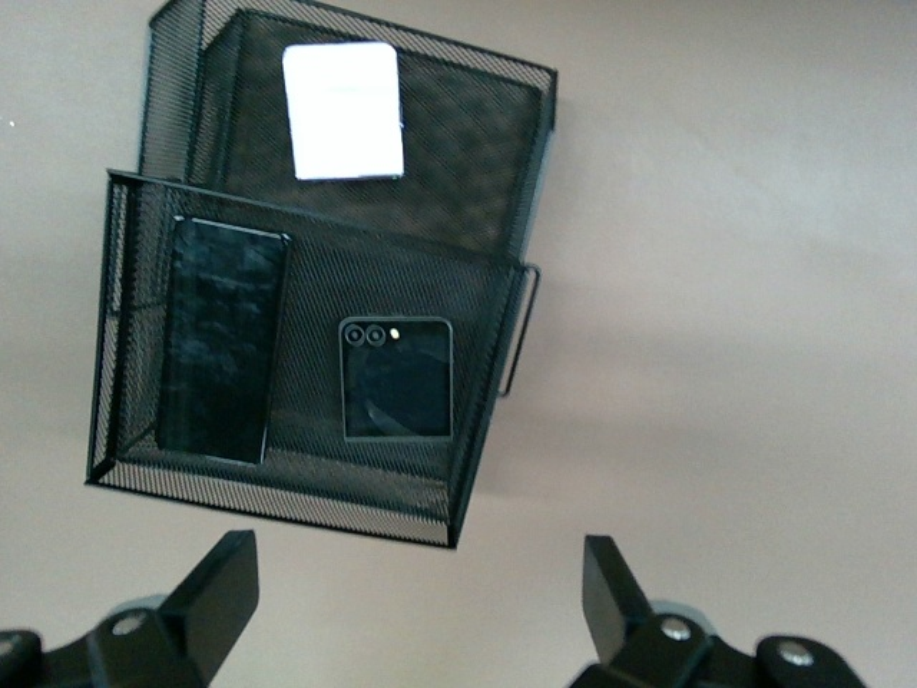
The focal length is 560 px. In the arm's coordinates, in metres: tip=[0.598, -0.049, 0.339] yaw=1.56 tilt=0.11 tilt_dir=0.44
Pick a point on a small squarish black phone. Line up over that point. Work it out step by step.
Small squarish black phone: at (396, 377)
Where the gripper would land: (427, 375)
Offset right in the image ≈ -0.020 m
Offset up in the image ≈ -0.001 m
Image right, in the arm's axes = (cos(yaw), sin(yaw)) = (cos(1.56), sin(1.56)) = (0.011, 1.000)
Image up, in the arm's axes = (-sin(yaw), cos(yaw)) = (-1.000, 0.011)
Move = offset right * image right + offset up * image up = -0.020 * (0.011, 1.000) + (-0.001) * (-1.000, 0.011) = (0.001, -0.020) m
Goal = tip + move = (0.598, -0.049) + (0.001, -0.020) = (0.599, -0.069) m
Distance to move = sqrt(0.001^2 + (-0.020)^2) = 0.02002 m
Lined up already (within 0.02 m)? 0.02002 >= 0.02, so no
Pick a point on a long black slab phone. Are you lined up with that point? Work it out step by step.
Long black slab phone: at (218, 341)
Where the gripper would land: (427, 375)
Offset right in the image ≈ -0.133 m
Offset up in the image ≈ 0.023 m
Image right, in the arm's axes = (cos(yaw), sin(yaw)) = (cos(1.56), sin(1.56)) = (0.011, 1.000)
Image up, in the arm's axes = (-sin(yaw), cos(yaw)) = (-1.000, 0.011)
Move = offset right * image right + offset up * image up = -0.133 * (0.011, 1.000) + 0.023 * (-1.000, 0.011) = (-0.024, -0.133) m
Goal = tip + move = (0.598, -0.049) + (-0.024, -0.133) = (0.574, -0.182) m
Distance to move = sqrt((-0.024)^2 + (-0.133)^2) = 0.135 m
Lined up (within 0.02 m)? 0.135 >= 0.02, so no
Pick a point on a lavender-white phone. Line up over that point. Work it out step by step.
Lavender-white phone: at (344, 109)
Where the gripper would land: (427, 375)
Offset right in the image ≈ -0.059 m
Offset up in the image ≈ 0.178 m
Image right, in the arm's axes = (cos(yaw), sin(yaw)) = (cos(1.56), sin(1.56)) = (0.011, 1.000)
Image up, in the arm's axes = (-sin(yaw), cos(yaw)) = (-1.000, 0.011)
Move = offset right * image right + offset up * image up = -0.059 * (0.011, 1.000) + 0.178 * (-1.000, 0.011) = (-0.179, -0.057) m
Goal = tip + move = (0.598, -0.049) + (-0.179, -0.057) = (0.419, -0.106) m
Distance to move = sqrt((-0.179)^2 + (-0.057)^2) = 0.188 m
Lined up already (within 0.02 m)? 0.188 >= 0.02, so no
